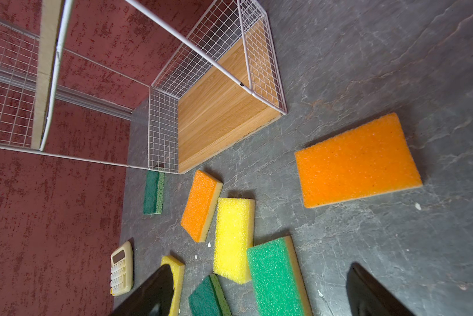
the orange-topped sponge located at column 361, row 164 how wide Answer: 2.7 inches
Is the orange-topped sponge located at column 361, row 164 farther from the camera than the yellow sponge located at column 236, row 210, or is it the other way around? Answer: the yellow sponge
